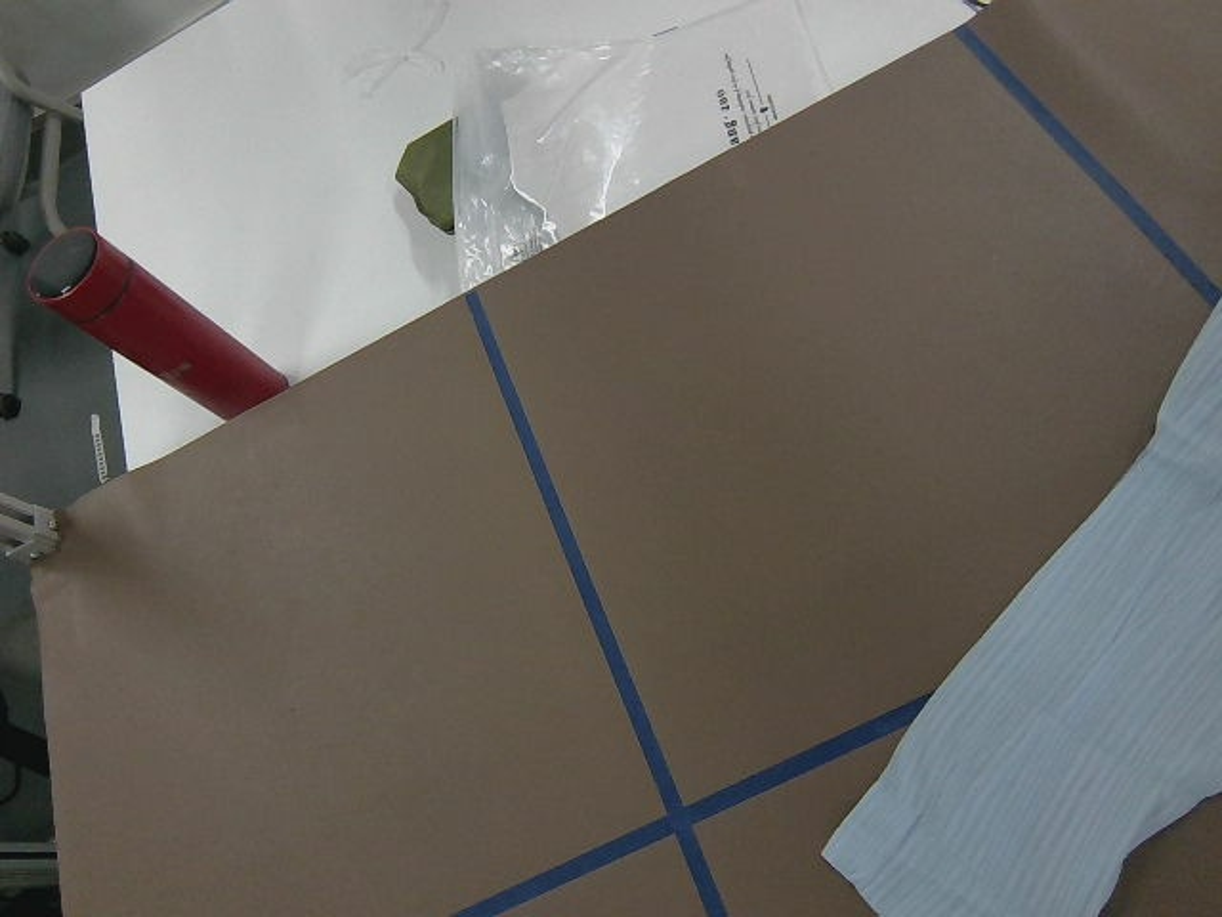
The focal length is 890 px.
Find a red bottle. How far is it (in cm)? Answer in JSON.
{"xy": [83, 277], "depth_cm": 62.3}
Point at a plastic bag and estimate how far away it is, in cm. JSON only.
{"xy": [569, 132], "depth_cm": 80.9}
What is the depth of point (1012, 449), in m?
0.506
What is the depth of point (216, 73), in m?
1.045
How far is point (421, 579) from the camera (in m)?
0.586
